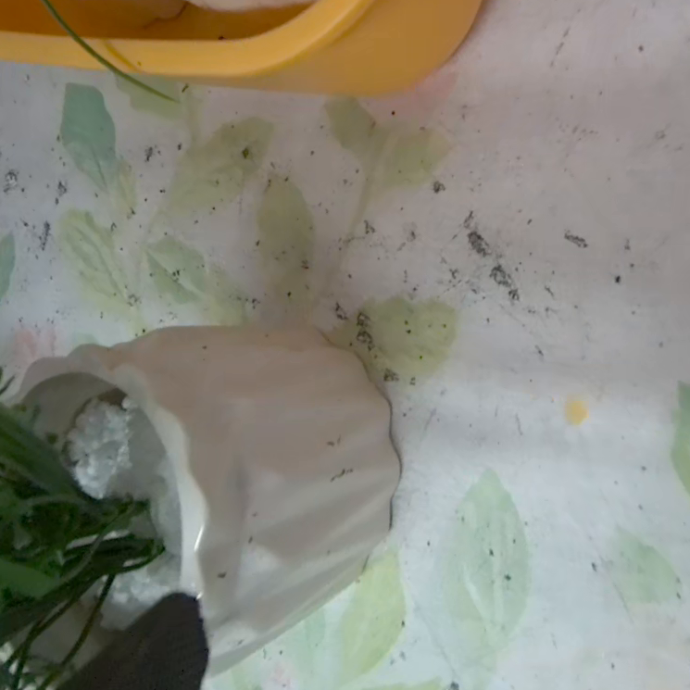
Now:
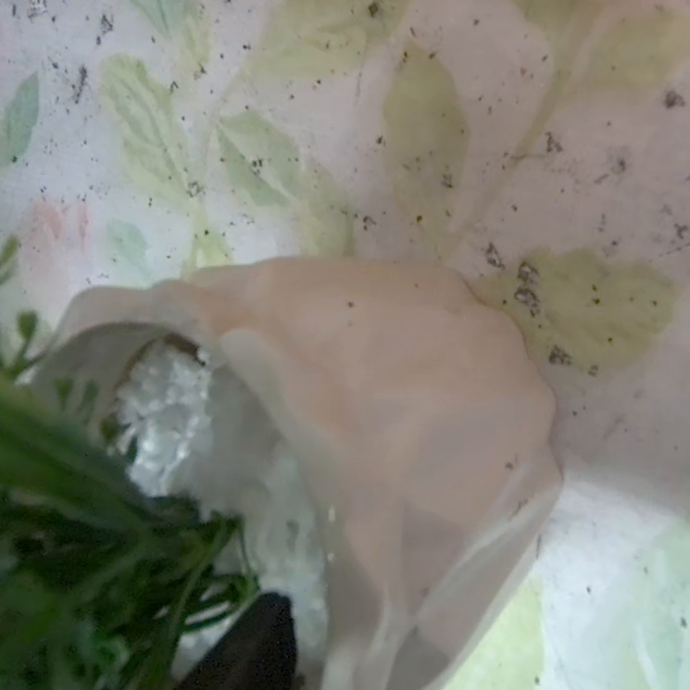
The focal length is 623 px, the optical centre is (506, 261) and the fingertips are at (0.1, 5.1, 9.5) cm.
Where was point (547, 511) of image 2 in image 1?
[388, 488]
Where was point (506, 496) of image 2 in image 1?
[327, 463]
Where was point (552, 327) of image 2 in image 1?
[383, 355]
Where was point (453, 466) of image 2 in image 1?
[274, 438]
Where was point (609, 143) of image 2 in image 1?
[403, 221]
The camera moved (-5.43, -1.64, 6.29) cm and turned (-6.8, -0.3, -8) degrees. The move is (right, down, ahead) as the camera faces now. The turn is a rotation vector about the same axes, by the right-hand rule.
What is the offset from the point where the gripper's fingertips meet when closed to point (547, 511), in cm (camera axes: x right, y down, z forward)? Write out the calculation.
Same point in image 1: (388, 488)
Lens distortion: small
Corrected for the turn = (388, 488) rotated by (6.8, 0.3, 8) degrees = (371, 390)
Shift in x = 371 - 547 = -176 px
Pixels from centre = 371 - 506 = -135 px
Depth = (focal length × move right - pixels from centre × move ahead) / shift = (623 × (-5.43) - (-135) × 6.29) / (-176) = (-3382.89 - (-849.15)) / (-176) = -2533.74 / (-176) = 14.4 cm
Right of the camera ≈ 1.0 cm
Down from the camera ≈ 5.4 cm
Offset = (right, down, depth) - fingertips = (1.0, 5.4, 14.4) - (0.1, 5.1, 9.5) = (0.9, 0.3, 4.9) cm
Between the fingers? no
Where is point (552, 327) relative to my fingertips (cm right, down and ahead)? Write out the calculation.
Same point in image 1: (383, 355)
Lens distortion: small
Corrected for the turn = (383, 355) rotated by (6.8, 0.3, 8) degrees = (381, 263)
Shift in x = 381 - 552 = -171 px
Pixels from centre = 381 - 506 = -125 px
Depth = (focal length × move right - pixels from centre × move ahead) / shift = (623 × (-5.43) - (-125) × 6.29) / (-171) = (-3382.89 - (-786.25)) / (-171) = -2596.64 / (-171) = 15.2 cm
Right of the camera = (x - centre x) × depth / focal length = (552 - 506) × 15.2 / 623 = 1.1 cm
Down from the camera = (y - centre y) × depth / focal length = (327 - 261) × 15.2 / 623 = 1.6 cm
Offset = (right, down, depth) - fingertips = (1.1, 1.6, 15.2) - (0.1, 5.1, 9.5) = (1.0, -3.5, 5.7) cm
Between the fingers? no
